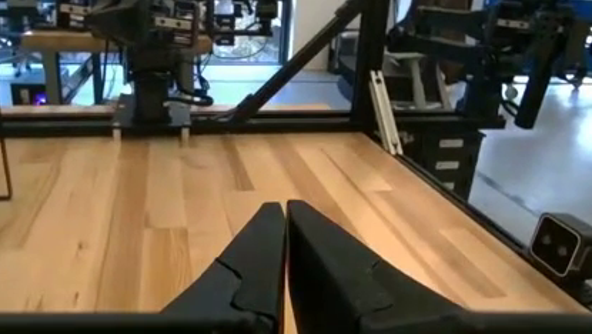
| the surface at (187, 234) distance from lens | 18 inches |
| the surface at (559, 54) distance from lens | 29 inches |
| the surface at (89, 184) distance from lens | 21 inches |
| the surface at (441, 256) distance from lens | 19 inches |
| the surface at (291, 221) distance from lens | 4 inches |
